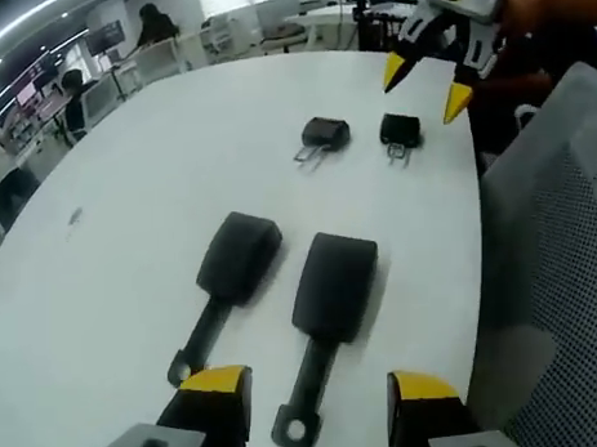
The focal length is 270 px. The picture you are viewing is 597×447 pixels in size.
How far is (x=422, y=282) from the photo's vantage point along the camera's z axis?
19.8cm

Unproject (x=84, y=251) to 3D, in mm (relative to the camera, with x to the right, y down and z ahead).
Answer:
(-312, 35, 307)

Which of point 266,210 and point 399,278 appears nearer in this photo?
point 399,278

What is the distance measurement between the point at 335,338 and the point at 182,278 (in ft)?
0.52

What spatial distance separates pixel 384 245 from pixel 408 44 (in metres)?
0.22

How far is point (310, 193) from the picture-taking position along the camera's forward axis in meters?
0.28

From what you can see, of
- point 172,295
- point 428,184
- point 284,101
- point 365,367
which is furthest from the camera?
point 284,101

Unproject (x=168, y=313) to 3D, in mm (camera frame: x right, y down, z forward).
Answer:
(-121, 81, 221)

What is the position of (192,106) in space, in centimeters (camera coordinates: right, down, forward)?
(-24.1, -26.6, 54.6)

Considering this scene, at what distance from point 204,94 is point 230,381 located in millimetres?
652

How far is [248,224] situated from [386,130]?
20.4 centimetres

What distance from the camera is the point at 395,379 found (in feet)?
0.30

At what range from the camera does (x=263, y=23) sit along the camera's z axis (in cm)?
253.7

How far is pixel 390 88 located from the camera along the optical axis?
0.26 m

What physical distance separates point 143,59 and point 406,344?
2.99 meters

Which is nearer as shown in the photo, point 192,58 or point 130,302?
point 130,302

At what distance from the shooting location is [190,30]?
247.2cm

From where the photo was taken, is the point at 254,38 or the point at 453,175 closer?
the point at 453,175

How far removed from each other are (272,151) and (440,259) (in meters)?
0.24

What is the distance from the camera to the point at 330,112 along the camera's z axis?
397mm

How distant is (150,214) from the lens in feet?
1.05

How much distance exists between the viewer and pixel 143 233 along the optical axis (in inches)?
11.74

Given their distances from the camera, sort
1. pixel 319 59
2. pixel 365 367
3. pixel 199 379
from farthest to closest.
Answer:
1. pixel 319 59
2. pixel 365 367
3. pixel 199 379
